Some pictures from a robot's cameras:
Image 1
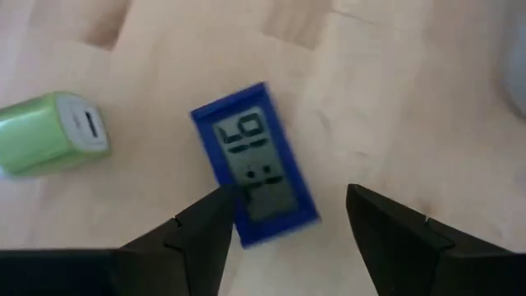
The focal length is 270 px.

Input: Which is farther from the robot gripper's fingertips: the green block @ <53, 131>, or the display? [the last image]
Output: green block
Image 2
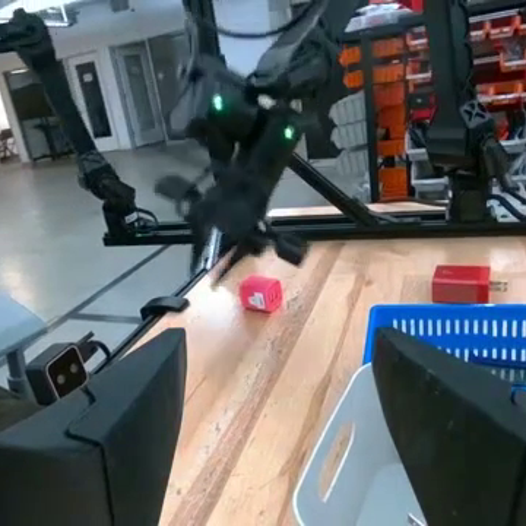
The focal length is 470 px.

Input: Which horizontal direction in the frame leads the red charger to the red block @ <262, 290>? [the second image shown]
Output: left
